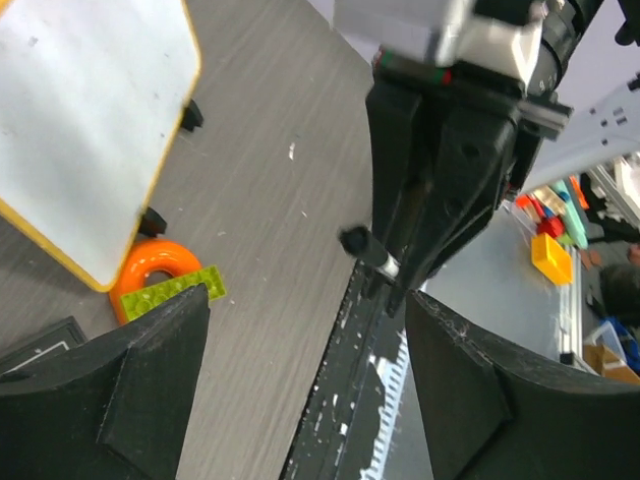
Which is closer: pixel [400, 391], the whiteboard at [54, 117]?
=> The whiteboard at [54, 117].
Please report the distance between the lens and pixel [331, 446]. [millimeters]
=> 486 mm.
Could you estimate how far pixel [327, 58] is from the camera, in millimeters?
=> 702 mm.
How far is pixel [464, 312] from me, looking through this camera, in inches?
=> 28.0 in.
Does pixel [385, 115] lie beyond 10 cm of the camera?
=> Yep.
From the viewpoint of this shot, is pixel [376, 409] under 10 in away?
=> Nope.
